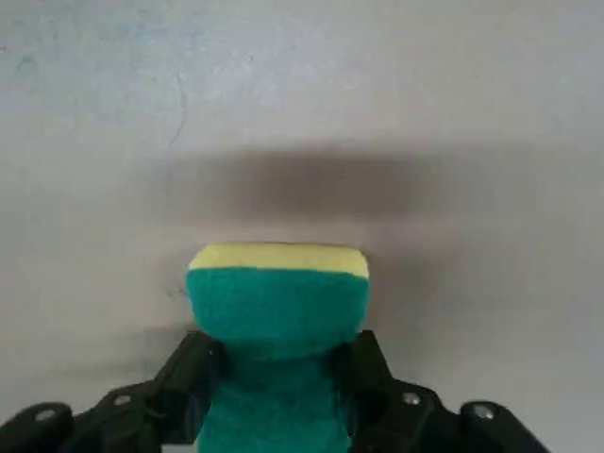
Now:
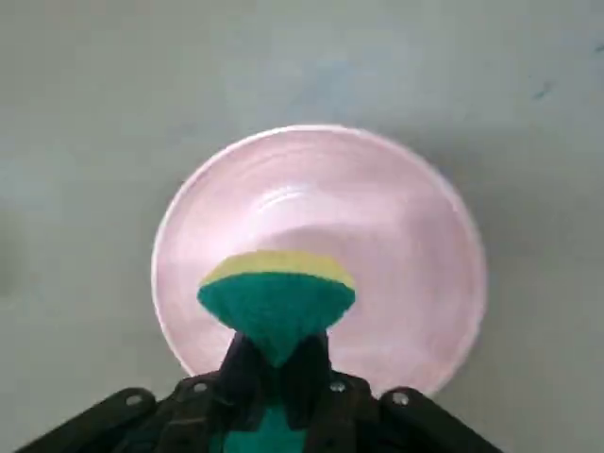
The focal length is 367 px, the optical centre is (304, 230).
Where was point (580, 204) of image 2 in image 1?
out of view
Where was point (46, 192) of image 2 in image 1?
out of view
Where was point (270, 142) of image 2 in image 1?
out of view
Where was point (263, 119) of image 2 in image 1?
out of view
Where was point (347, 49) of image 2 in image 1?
out of view
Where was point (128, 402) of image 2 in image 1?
on the gripper
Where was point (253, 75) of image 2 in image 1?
out of view
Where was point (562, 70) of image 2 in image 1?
out of view
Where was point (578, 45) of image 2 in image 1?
out of view
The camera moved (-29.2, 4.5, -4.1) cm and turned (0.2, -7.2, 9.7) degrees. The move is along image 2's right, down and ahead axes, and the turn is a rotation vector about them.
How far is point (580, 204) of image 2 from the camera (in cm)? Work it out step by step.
Match in image 1: out of view, so can't triangulate
Depth ≈ 21.3 cm
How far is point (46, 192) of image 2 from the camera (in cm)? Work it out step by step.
Match in image 1: out of view, so can't triangulate
Depth ≈ 23.9 cm
